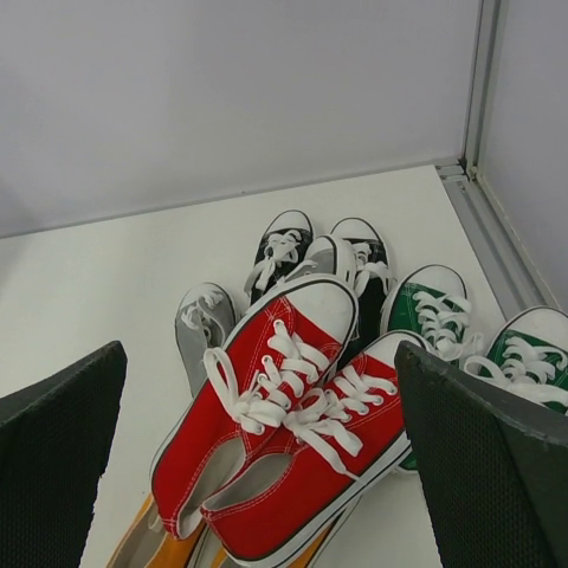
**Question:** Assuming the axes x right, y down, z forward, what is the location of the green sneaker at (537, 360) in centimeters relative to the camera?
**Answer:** (26.5, 7.2, 44.2)

